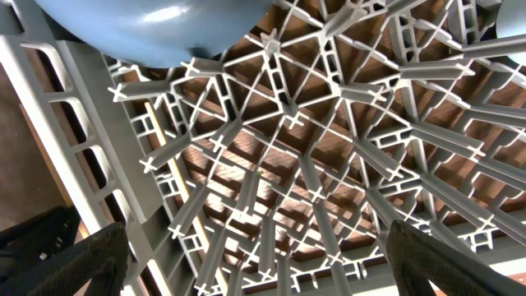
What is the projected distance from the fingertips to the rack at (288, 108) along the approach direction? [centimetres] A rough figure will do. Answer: ~16cm
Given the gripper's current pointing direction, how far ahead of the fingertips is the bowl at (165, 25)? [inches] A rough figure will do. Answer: ~4in
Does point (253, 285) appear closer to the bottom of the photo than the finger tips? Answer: Yes
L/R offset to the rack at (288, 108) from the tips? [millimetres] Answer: Right: 23mm
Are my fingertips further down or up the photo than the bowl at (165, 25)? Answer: Down
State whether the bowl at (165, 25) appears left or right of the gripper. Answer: Left
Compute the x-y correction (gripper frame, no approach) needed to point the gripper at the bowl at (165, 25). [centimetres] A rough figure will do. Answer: Left: 6cm and up: 7cm
